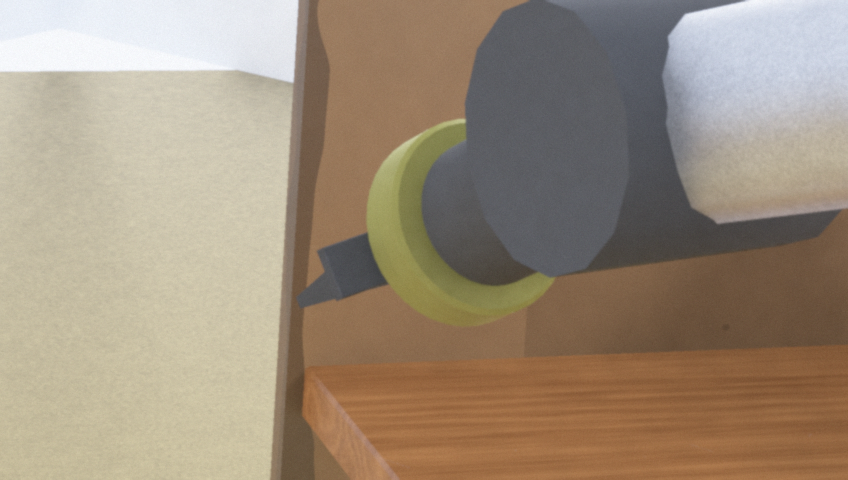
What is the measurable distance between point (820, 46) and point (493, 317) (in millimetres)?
274

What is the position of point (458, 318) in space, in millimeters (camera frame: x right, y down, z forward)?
(14, 32, 1174)

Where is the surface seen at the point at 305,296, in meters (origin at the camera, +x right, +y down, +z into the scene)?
(-0.052, 0.025, 1.276)

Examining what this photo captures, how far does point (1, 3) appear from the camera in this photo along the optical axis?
562.5 centimetres

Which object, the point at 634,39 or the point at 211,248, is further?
the point at 211,248

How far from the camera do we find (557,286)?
1574mm

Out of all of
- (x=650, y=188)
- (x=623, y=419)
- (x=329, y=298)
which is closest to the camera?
(x=650, y=188)

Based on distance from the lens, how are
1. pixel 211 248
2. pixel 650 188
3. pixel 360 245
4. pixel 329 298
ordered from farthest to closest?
pixel 211 248 → pixel 329 298 → pixel 360 245 → pixel 650 188

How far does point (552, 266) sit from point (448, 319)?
0.146m

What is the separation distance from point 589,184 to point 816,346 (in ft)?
2.127

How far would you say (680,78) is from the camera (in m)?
0.997

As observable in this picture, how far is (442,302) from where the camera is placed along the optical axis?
1162 millimetres

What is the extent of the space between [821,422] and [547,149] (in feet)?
1.724

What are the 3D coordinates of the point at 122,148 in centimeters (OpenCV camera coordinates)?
(-51.8, -15.7, 495.9)

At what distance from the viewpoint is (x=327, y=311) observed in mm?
1536

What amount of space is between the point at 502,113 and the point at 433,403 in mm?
467

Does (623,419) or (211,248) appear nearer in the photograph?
(623,419)

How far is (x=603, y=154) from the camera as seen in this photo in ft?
3.296

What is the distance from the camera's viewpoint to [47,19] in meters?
5.753

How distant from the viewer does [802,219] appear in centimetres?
106.0

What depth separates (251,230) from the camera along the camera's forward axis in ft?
14.920

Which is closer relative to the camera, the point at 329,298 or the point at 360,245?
the point at 360,245

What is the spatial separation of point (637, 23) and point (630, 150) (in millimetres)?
51
